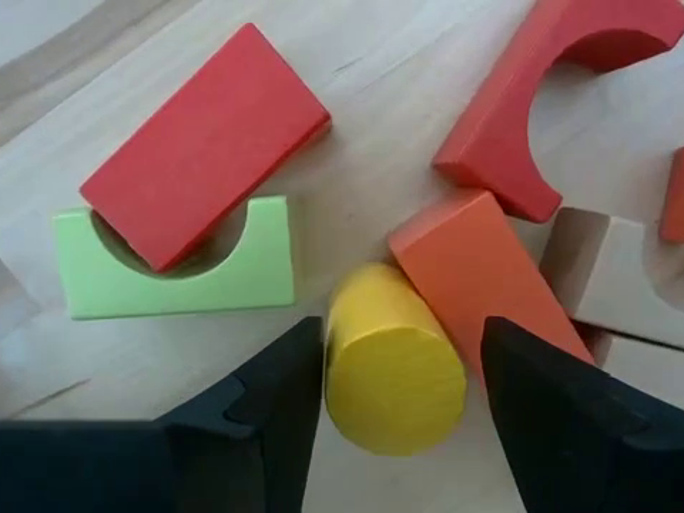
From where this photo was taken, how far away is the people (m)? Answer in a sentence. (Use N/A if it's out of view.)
N/A
Find a red bar. Give the pixel, then the depth in m. (Use N/A if it's out of view.)
[204, 143], 0.113 m
please estimate depth for the spot at pixel [331, 232]
Answer in m. Tell me briefly.
0.148 m, roughly.
Point to an orange bar, then give the depth in m. (Use N/A if it's out of view.)
[486, 287], 0.121 m
Depth of the spot at pixel [106, 403] from the viewer (m)? Answer in a sentence.
I'd say 0.159 m.
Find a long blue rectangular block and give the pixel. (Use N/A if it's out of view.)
N/A
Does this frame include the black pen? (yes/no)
no
